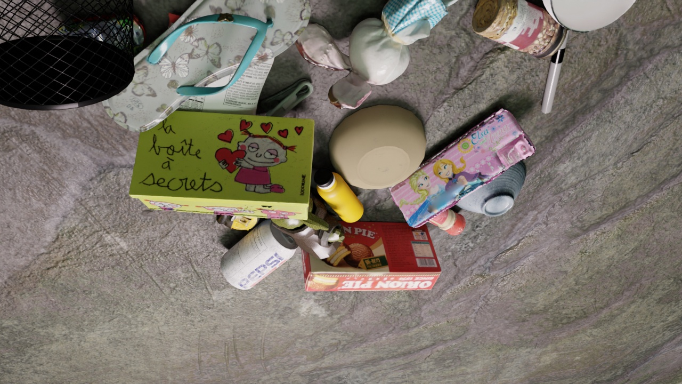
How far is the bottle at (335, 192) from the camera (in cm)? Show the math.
Edges: (316, 170), (360, 218)
True span ≈ 10.2 cm
Span in the image = sqrt((360 - 316)^2 + (218 - 170)^2) = 65 px
Focal length ≈ 490 px
Distance from the camera = focal length * true span / span in the image = 490 * 10.2 / 65 = 76.9 cm
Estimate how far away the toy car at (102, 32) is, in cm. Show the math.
Edges: (61, 24), (142, 46)
True span ≈ 9.5 cm
Span in the image = sqrt((142 - 61)^2 + (46 - 24)^2) = 84 px
Distance from the camera = focal length * true span / span in the image = 490 * 9.5 / 84 = 55.4 cm
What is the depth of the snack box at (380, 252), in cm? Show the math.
Edges: (301, 257), (436, 255)
True span ≈ 24.1 cm
Span in the image = sqrt((436 - 301)^2 + (257 - 255)^2) = 135 px
Distance from the camera = focal length * true span / span in the image = 490 * 24.1 / 135 = 87.5 cm
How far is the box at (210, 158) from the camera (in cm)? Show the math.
Edges: (135, 158), (311, 170)
True span ≈ 23.1 cm
Span in the image = sqrt((311 - 135)^2 + (170 - 158)^2) = 176 px
Distance from the camera = focal length * true span / span in the image = 490 * 23.1 / 176 = 64.3 cm
